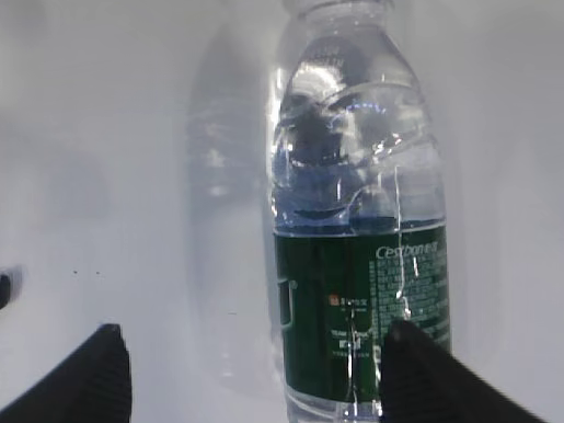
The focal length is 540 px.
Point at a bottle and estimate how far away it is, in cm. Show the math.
Location: (357, 190)
Endpoints: (275, 236), (444, 223)
Apparent size = √((444 - 275)² + (236 - 223)²) = 169 px
Actual size ≈ 5.7 cm
Depth = focal length × actual size / apparent size = 540 × 5.7 / 169 = 18.2 cm
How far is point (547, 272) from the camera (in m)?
0.226
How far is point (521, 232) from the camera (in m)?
0.225
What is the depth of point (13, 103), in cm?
22.3
